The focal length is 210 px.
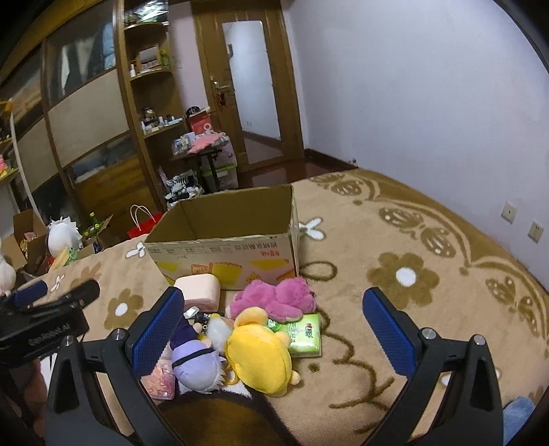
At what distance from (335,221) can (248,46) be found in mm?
2088

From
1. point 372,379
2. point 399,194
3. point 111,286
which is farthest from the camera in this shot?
point 399,194

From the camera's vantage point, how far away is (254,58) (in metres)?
1.591

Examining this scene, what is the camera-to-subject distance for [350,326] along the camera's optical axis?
0.251 metres

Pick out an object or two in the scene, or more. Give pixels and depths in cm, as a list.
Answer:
- open cardboard box (226, 254): 28.4 cm
- round yellow plush (260, 357): 17.8 cm
- purple plush (195, 363): 19.4 cm
- fluffy pink plush (274, 298): 26.1 cm

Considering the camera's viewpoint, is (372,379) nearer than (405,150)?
Yes

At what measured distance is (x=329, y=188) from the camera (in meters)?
0.571

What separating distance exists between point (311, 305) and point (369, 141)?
5.049 ft

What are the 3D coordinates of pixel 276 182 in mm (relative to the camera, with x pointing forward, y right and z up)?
(1895, 15, 412)

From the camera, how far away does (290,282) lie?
268mm

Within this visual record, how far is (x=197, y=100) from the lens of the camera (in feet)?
5.168

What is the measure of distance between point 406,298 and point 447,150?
1105mm

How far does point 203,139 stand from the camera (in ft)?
3.904

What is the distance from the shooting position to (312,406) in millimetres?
175

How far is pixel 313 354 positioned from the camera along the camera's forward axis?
219 mm

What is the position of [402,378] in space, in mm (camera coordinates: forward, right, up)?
(172, 156, -184)

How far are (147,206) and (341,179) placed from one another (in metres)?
1.393

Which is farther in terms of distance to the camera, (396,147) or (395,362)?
(396,147)
